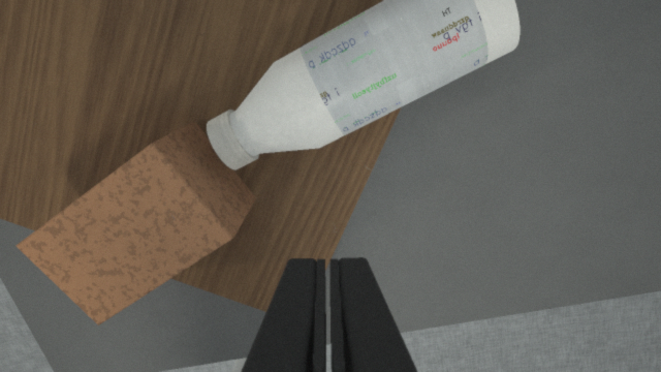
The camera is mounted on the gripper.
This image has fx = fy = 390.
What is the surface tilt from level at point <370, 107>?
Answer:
39 degrees
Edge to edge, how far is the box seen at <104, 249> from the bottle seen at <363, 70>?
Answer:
1.3 cm
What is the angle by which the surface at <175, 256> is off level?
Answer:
0 degrees
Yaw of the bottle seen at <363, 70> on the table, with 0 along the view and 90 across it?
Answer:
58 degrees
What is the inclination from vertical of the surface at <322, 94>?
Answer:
87 degrees
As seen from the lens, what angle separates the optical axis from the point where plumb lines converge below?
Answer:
19 degrees
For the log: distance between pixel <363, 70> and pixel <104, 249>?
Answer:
15.8 cm
